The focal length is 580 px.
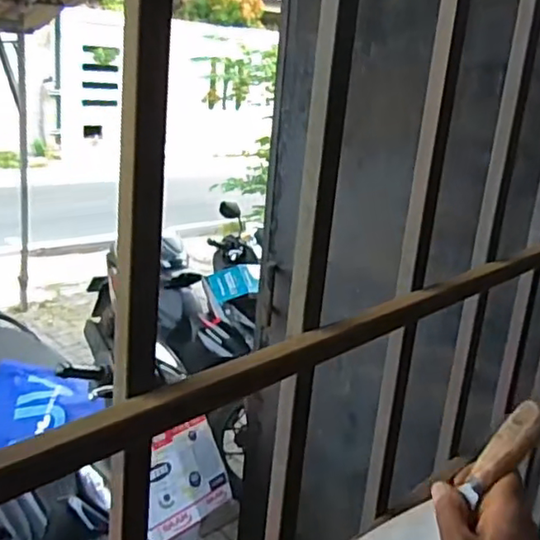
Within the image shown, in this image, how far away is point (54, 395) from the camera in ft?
6.498

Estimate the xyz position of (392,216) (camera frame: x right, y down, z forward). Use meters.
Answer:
(0.319, -0.143, 1.469)

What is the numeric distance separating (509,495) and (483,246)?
196 mm

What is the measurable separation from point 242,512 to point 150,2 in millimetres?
1843

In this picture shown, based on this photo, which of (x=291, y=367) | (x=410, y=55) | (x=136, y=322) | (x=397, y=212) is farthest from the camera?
(x=397, y=212)

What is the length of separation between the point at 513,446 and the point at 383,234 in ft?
3.605

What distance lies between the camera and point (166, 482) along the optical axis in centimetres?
146.5

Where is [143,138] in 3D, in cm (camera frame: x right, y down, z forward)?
(-5.1, -5.5, 23.8)

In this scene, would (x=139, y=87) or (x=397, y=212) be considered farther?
(x=397, y=212)

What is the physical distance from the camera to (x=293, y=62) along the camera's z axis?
4.564 ft

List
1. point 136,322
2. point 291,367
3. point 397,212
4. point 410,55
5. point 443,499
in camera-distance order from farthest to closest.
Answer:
point 397,212 > point 410,55 > point 443,499 > point 291,367 > point 136,322

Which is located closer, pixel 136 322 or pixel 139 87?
pixel 139 87

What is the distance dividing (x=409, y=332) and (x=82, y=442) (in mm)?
263

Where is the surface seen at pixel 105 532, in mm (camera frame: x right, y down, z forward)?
(-376, 598, 1482)

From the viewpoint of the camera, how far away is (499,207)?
1.589 ft

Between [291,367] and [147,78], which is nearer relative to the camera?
[147,78]

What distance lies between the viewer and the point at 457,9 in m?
0.354

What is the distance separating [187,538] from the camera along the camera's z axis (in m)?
1.482

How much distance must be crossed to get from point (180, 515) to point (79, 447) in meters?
1.302

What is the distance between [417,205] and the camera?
1.350 feet

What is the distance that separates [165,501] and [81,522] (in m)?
0.208

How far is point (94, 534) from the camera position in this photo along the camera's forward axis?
148.0 cm

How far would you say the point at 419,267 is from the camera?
426 mm
